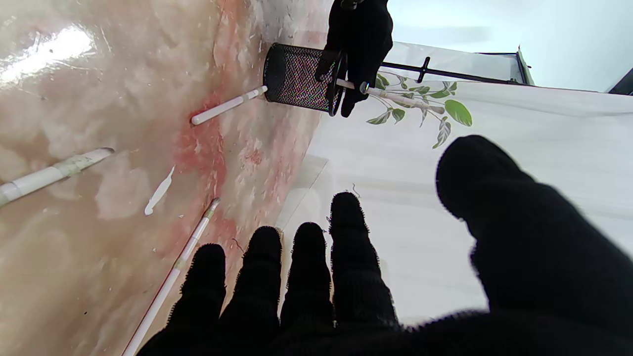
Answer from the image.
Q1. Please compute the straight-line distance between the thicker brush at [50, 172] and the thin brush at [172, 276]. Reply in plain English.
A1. Around 162 mm, point to point.

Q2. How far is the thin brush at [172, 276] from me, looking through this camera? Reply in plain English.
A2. 267 mm from the camera.

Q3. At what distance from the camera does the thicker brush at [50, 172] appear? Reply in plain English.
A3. Close to 140 mm.

